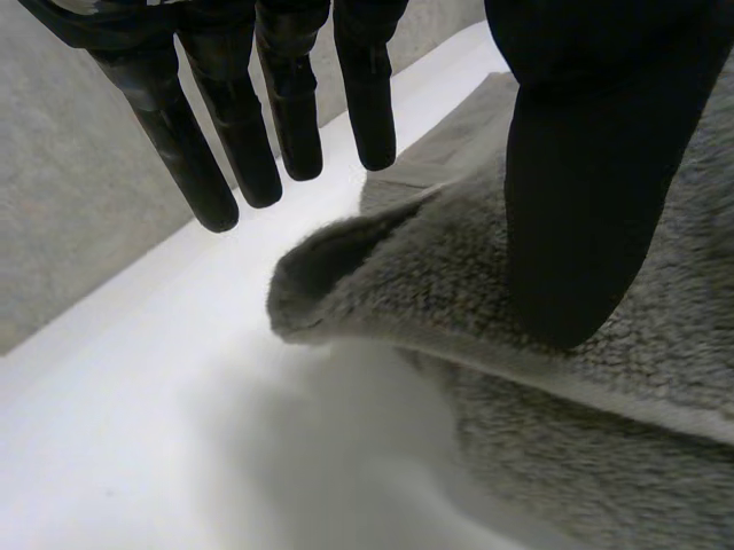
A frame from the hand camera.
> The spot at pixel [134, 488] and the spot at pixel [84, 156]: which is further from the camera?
The spot at pixel [84, 156].
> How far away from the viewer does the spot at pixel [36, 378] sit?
The camera is 392 millimeters from the spot at pixel [36, 378].
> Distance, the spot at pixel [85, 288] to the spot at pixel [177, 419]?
Roughly 353 millimeters.
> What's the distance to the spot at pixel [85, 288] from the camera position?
Maybe 523 millimeters.
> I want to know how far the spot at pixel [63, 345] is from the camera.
The camera is 428 millimeters from the spot at pixel [63, 345].
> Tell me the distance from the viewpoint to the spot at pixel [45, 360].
417 millimeters.
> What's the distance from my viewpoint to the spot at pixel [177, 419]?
It's 258 millimeters away.
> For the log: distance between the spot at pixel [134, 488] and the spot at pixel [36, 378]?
approx 238 millimeters
